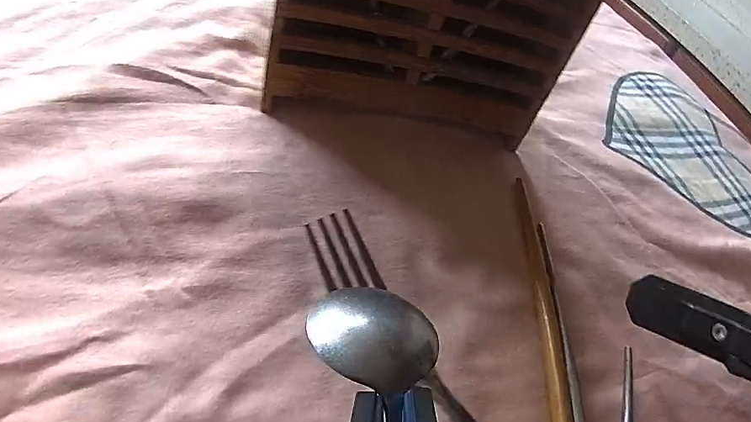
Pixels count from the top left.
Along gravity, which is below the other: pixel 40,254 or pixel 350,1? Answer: pixel 40,254
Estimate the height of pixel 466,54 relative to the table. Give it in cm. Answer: about 4.4 cm
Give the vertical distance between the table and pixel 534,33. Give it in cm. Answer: about 6.7 cm
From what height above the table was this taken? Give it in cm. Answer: about 14.3 cm
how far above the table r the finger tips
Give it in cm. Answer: about 2.4 cm
